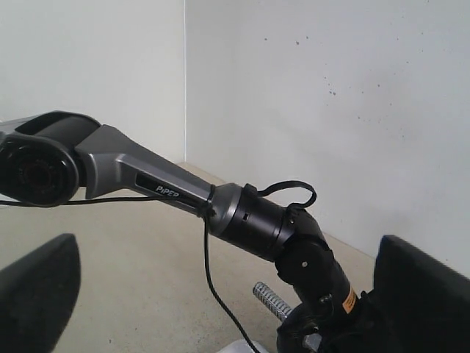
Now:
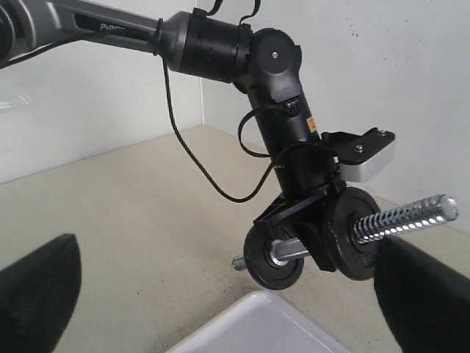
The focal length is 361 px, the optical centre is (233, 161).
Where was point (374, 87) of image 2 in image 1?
[349, 142]
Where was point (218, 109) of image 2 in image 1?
[200, 148]
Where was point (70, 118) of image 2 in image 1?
hidden
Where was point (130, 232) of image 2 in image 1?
[105, 274]
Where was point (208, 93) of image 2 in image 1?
[191, 132]
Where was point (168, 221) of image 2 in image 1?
[145, 263]
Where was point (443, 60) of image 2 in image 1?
[411, 124]
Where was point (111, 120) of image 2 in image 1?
hidden
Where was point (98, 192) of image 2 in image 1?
[75, 229]
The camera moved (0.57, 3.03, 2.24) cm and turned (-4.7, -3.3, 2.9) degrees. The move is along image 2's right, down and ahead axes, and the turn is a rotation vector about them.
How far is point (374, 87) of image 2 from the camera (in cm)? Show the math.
Match in image 1: (349, 142)
Lens distortion: small
Corrected for the turn = (349, 142) rotated by (4.7, 3.3, -2.9) degrees = (372, 105)
Parallax in y = 105 − 87 = 18 px
Pixels from centre = 105 − 161 = -56 px
Depth = (focal length × move down − pixels from centre × move ahead) ÷ parallax = (361 × 3.03 − (-56) × 2.24) ÷ 18 = (1093.83 − (-125.44)) ÷ 18 = 1219.27 ÷ 18 = 67.7 cm
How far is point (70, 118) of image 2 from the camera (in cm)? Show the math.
Match in image 1: hidden, so can't triangulate
Depth by eye ≈ 90.7 cm
